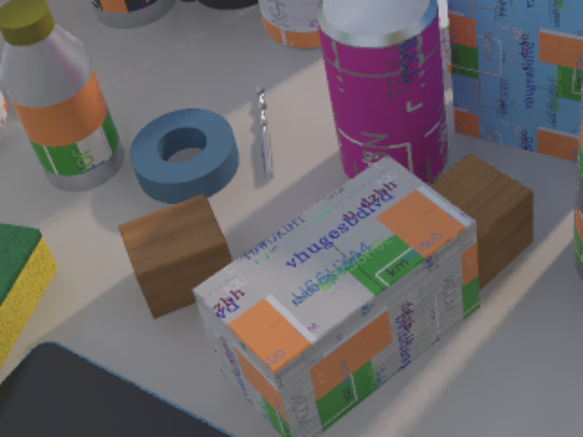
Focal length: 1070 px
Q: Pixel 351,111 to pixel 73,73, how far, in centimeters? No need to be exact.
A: ~16 cm
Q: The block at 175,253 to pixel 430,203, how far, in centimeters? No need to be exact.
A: ~14 cm
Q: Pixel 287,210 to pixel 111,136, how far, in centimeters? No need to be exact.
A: ~12 cm
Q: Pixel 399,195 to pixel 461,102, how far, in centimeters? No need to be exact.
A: ~13 cm
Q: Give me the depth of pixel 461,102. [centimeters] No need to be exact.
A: ~65 cm
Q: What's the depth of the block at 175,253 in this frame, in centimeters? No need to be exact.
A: ~58 cm
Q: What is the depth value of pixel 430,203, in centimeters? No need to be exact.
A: ~54 cm
